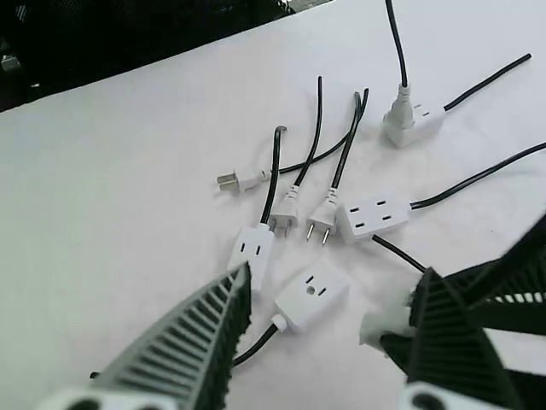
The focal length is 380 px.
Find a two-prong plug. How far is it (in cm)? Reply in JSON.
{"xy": [321, 222], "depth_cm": 29.7}
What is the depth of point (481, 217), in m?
0.28
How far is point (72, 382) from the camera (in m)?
0.26
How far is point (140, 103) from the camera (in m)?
0.41
